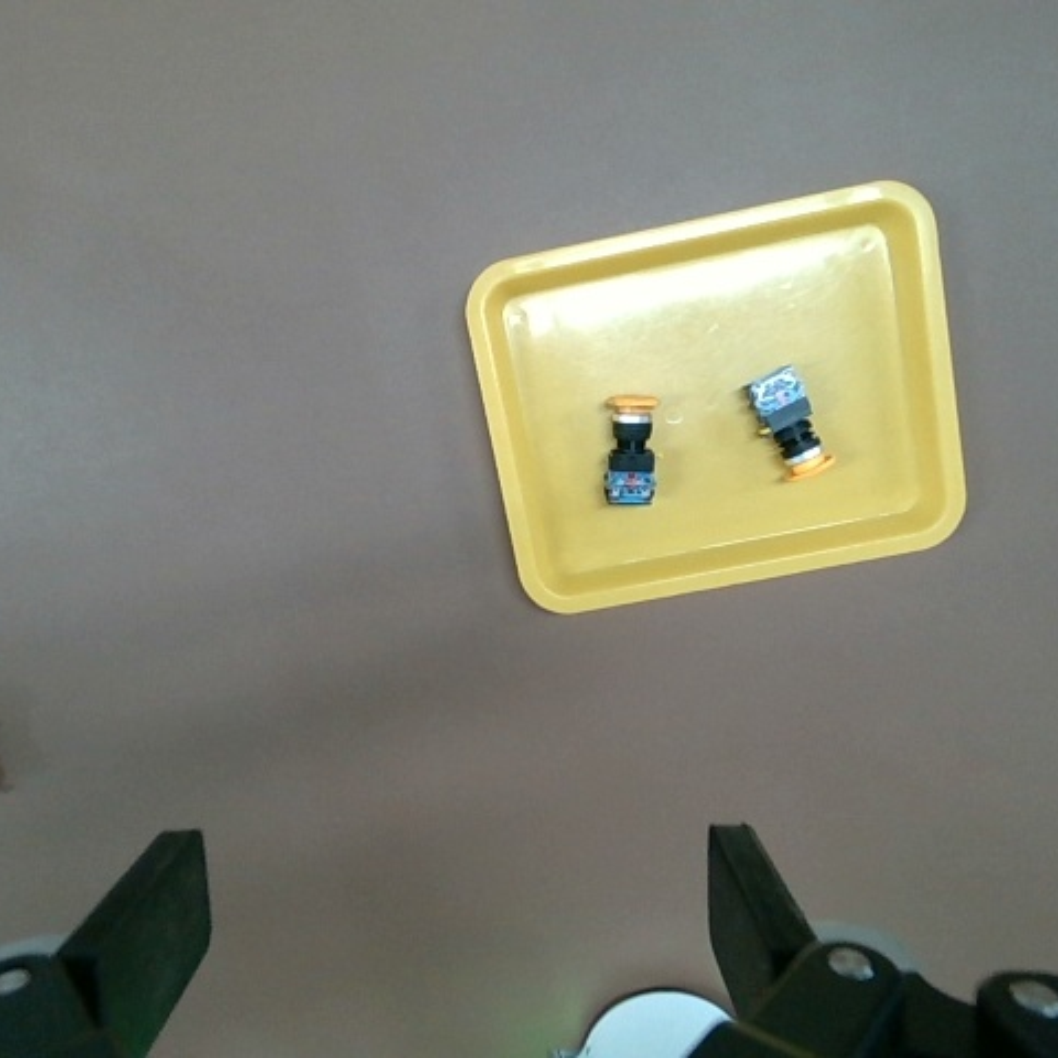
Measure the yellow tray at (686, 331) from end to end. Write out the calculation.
True size ≈ 33.4 cm
Edge pixels: (491, 442), (951, 356)
Size in the image = √((951 − 491)² + (442 − 356)²) = 468 px
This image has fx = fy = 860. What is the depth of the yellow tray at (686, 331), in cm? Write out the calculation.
Depth = focal length × true size / size in the image = 860 × 33.4 / 468 = 61.4 cm
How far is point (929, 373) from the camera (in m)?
0.610
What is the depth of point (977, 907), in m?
0.704
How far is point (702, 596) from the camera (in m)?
0.669
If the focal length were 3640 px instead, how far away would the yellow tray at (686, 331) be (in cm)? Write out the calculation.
Depth = focal length × true size / size in the image = 3640 × 33.4 / 468 = 259.8 cm
